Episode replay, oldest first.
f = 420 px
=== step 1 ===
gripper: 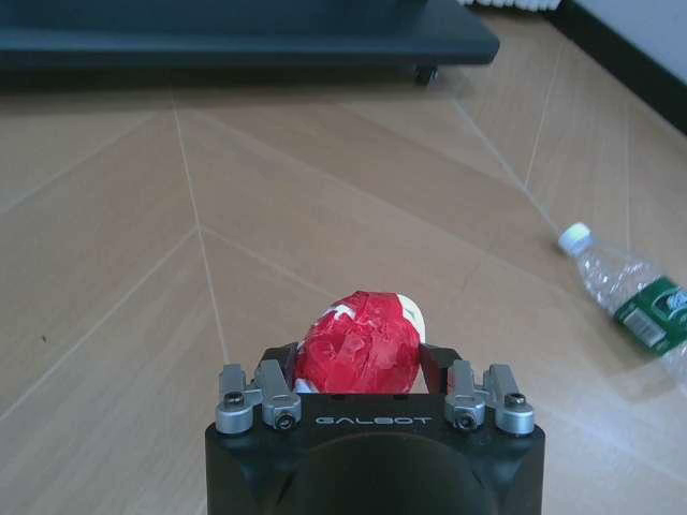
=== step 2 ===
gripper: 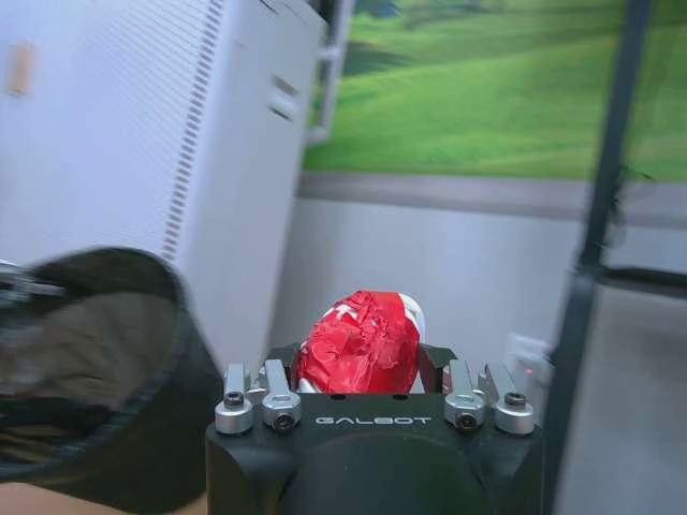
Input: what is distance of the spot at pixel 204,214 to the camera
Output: Approximately 709 mm.
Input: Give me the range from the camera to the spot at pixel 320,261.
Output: I'd estimate 1131 mm.
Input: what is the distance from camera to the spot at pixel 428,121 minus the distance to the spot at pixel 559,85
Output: About 159 mm.
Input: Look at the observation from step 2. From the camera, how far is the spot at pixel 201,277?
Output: I'd estimate 729 mm.
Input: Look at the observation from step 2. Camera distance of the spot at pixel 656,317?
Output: I'd say 701 mm.
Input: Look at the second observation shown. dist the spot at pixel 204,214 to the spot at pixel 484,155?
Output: I get 583 mm.
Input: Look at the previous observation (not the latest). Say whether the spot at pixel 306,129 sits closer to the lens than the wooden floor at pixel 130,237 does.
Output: no
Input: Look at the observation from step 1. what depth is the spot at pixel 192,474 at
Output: Its depth is about 278 mm.
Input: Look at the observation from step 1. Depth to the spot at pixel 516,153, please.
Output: Roughly 607 mm from the viewpoint.
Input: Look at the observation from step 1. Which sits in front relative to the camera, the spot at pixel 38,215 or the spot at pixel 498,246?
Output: The spot at pixel 38,215 is closer to the camera.
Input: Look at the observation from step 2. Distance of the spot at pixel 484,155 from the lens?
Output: It's about 888 mm away.
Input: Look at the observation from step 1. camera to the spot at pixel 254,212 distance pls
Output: 426 mm.
